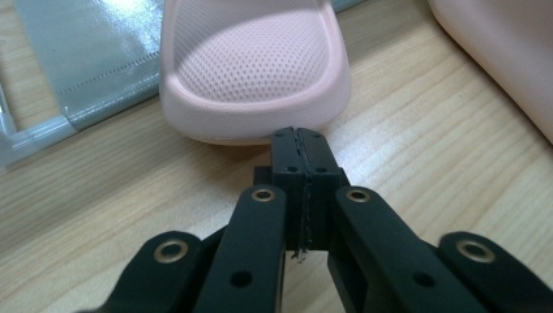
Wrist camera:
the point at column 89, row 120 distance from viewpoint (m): 0.15
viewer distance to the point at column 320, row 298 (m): 0.11
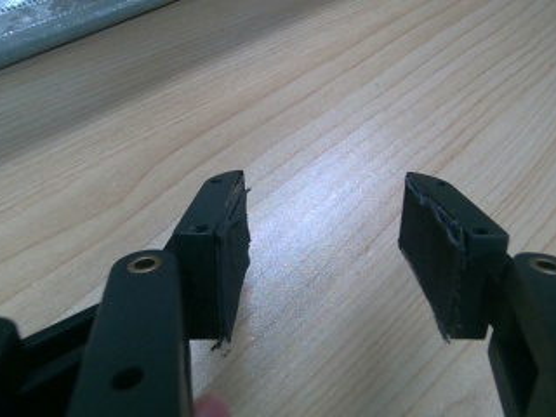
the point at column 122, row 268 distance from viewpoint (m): 0.07
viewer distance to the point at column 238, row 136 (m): 0.15
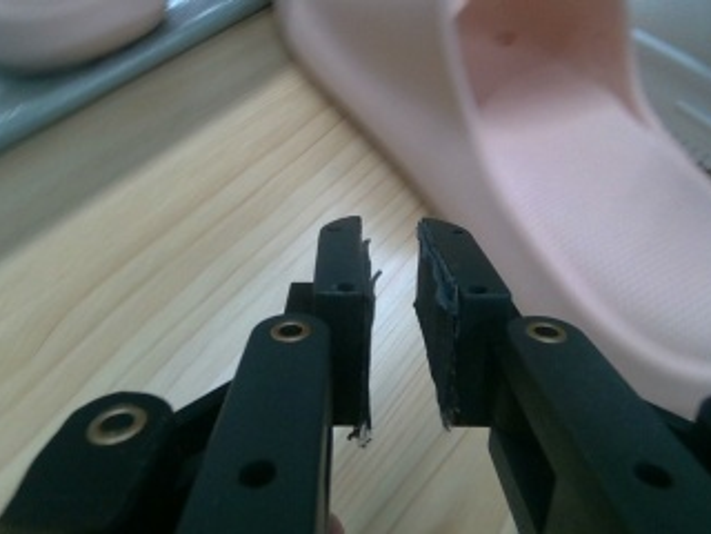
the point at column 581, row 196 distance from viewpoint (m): 0.16
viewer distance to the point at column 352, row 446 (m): 0.14
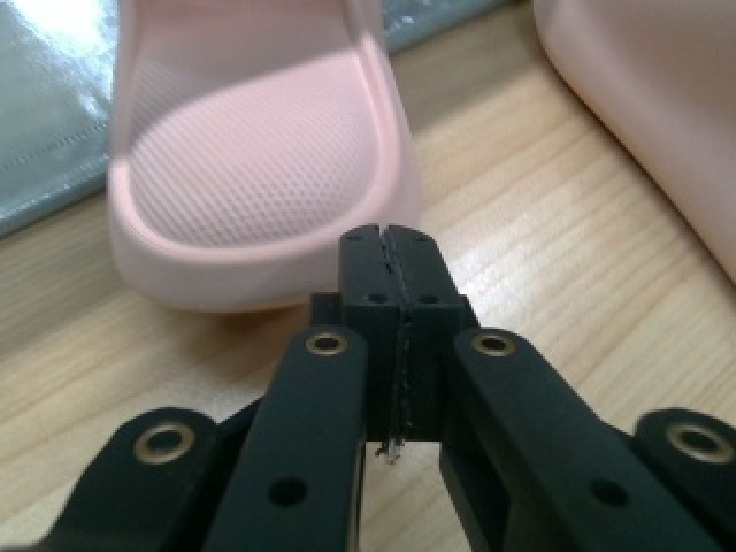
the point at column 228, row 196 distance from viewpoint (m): 0.12
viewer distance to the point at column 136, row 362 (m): 0.14
